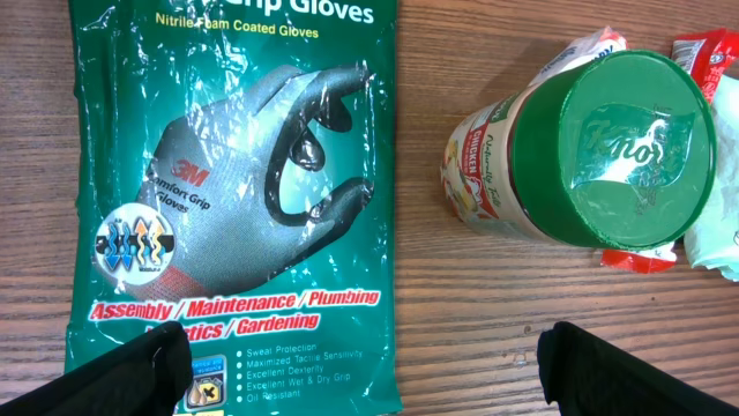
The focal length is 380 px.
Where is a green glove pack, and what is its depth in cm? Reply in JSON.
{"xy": [234, 90], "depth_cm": 15.5}
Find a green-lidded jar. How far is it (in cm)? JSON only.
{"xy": [579, 168], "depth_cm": 11.6}
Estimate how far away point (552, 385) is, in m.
0.096
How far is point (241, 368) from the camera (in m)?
0.154
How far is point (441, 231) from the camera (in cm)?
19.5
